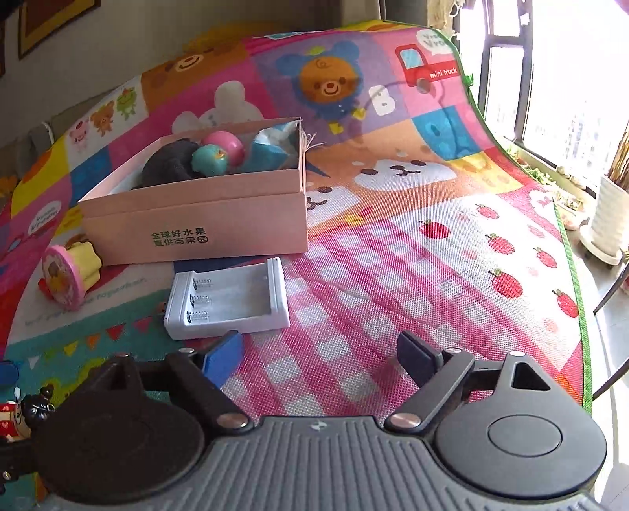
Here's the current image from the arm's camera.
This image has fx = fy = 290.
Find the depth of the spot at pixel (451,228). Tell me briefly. Looks like 26 centimeters.
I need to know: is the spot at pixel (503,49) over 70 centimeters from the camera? Yes
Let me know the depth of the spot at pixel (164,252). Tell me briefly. Somewhere near 22 centimeters.
